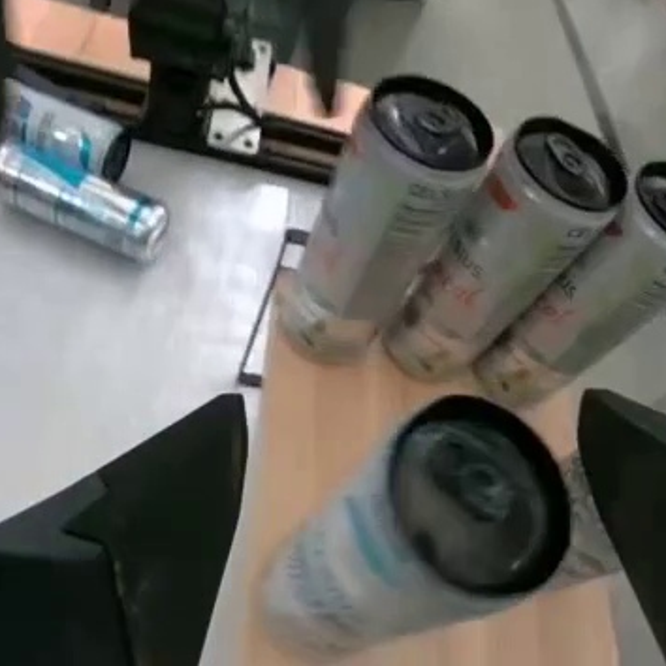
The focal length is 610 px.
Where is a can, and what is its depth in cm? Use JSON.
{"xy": [537, 213], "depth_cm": 24.8}
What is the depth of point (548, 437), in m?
0.38
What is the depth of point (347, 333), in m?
0.32
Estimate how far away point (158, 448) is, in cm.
8.1
